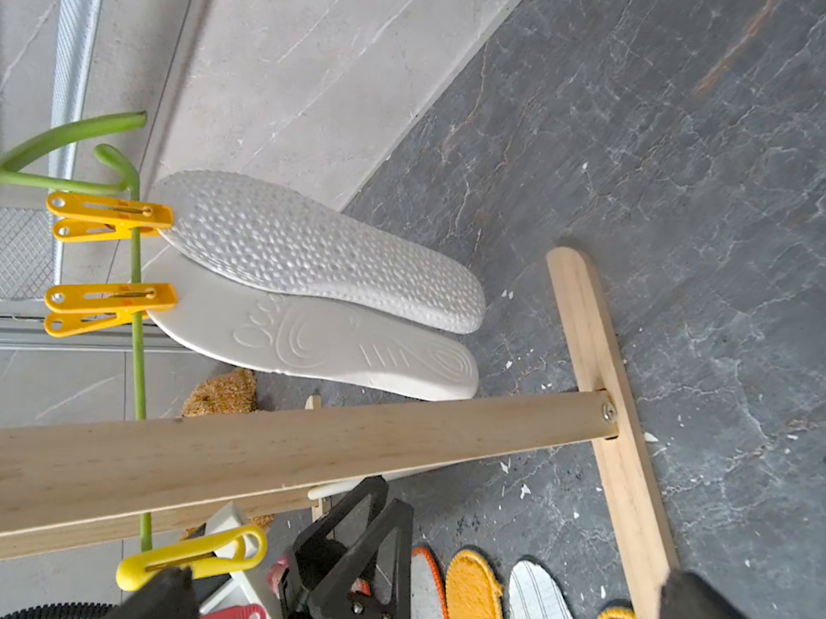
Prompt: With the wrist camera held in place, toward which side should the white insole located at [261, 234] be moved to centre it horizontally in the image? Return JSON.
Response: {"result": "right"}

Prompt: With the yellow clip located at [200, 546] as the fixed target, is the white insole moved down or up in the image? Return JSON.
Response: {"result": "down"}

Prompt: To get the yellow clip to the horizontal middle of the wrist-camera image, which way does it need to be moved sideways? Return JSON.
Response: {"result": "right"}

